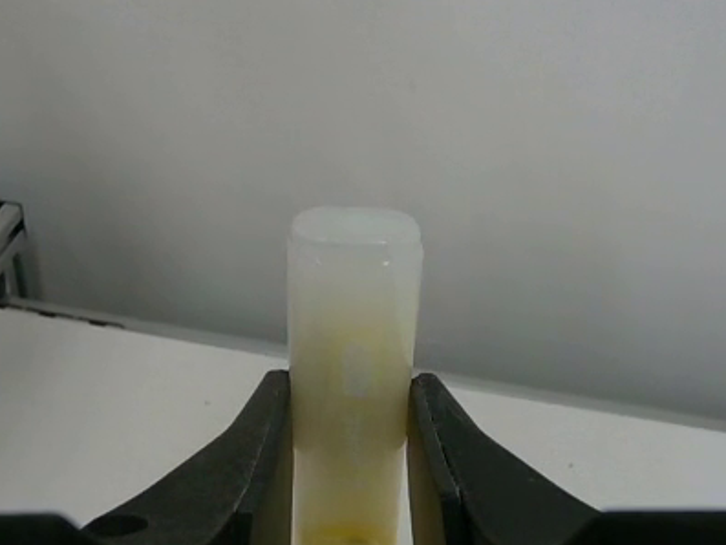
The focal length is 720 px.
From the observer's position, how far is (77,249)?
0.496 metres

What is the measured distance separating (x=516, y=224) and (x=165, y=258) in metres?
0.236

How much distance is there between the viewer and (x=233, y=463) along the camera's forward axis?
97 mm

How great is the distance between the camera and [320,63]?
15.86 inches

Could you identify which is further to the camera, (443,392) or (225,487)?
(443,392)

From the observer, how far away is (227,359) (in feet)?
1.276

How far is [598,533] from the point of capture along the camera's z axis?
3.9 cm

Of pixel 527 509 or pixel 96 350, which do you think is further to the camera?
pixel 96 350

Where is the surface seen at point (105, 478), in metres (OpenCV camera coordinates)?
(-0.116, 0.093, 0.321)

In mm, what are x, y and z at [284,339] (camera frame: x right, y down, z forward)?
(-58, 49, 527)

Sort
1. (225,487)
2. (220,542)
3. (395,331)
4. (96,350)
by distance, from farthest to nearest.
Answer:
(96,350)
(395,331)
(225,487)
(220,542)

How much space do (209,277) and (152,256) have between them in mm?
41

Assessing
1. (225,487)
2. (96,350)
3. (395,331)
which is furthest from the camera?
(96,350)

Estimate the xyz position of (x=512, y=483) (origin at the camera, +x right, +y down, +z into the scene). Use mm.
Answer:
(19, 26, 89)

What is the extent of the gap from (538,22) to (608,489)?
244mm

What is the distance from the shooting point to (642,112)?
0.404 meters

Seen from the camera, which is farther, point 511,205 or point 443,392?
point 511,205

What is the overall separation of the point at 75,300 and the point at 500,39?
1.133 ft

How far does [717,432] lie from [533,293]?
14.2 centimetres

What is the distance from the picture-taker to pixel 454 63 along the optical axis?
1.301 feet

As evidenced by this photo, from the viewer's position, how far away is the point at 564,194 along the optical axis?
439mm

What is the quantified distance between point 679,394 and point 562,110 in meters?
0.252

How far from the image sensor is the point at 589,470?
1.213ft
